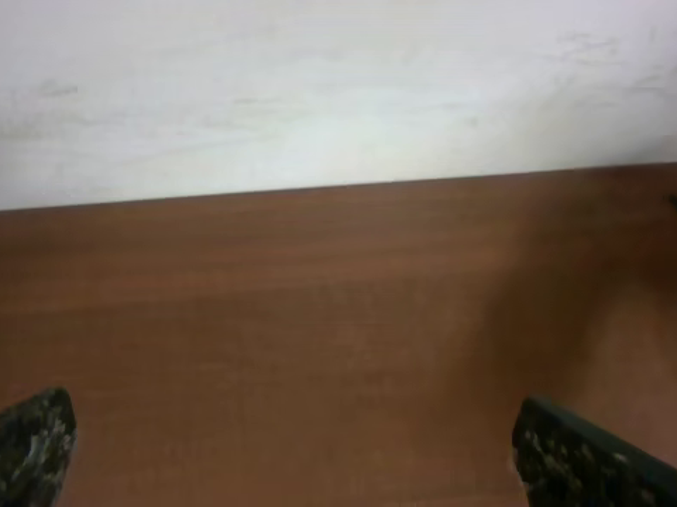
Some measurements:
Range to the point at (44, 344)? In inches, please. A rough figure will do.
18 inches

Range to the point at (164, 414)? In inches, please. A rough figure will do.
17 inches

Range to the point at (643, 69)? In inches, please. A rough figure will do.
22 inches

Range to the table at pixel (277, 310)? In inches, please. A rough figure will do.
20 inches

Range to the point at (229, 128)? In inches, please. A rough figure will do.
20 inches

